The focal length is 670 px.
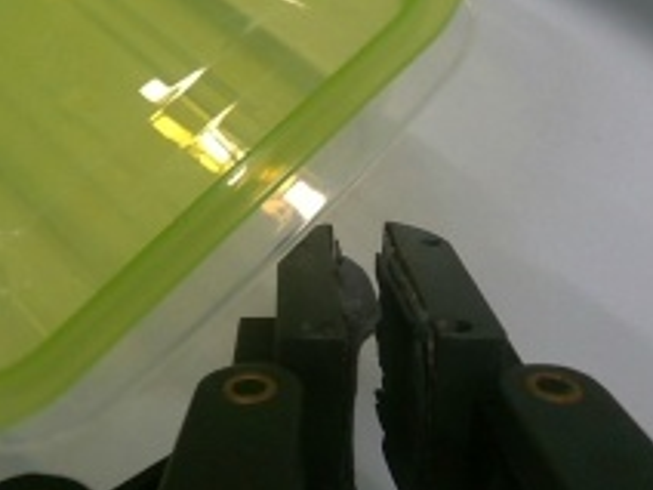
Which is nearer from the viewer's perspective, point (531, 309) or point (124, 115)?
point (531, 309)

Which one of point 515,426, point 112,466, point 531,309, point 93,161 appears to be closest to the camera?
point 515,426

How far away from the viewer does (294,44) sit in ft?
0.532

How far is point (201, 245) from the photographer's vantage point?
128 mm

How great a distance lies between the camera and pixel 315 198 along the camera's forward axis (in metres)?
0.135

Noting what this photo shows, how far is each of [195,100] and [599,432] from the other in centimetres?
12.2

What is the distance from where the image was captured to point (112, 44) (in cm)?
16.6

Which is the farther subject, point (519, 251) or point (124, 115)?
point (124, 115)

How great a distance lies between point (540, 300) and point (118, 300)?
3.17 inches

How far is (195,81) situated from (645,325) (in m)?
0.111

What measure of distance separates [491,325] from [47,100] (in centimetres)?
12.9

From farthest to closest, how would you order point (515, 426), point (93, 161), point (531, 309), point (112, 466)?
point (93, 161)
point (531, 309)
point (112, 466)
point (515, 426)

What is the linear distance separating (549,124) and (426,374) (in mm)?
90

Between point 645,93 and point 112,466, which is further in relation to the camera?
point 645,93

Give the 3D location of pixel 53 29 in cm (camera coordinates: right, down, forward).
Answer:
(-7.0, -5.6, 16.9)

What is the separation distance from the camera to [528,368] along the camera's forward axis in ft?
0.244

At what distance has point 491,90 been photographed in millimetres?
151

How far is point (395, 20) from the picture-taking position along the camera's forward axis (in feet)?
0.519

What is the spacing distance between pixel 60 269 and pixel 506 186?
0.095 meters

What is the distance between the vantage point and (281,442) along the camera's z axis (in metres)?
0.062

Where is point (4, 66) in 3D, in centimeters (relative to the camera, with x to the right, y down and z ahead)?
(-8.2, -4.5, 16.6)

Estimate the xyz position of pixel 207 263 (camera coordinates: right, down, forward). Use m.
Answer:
(-0.023, 0.004, 0.129)

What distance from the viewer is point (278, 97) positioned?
15.5cm
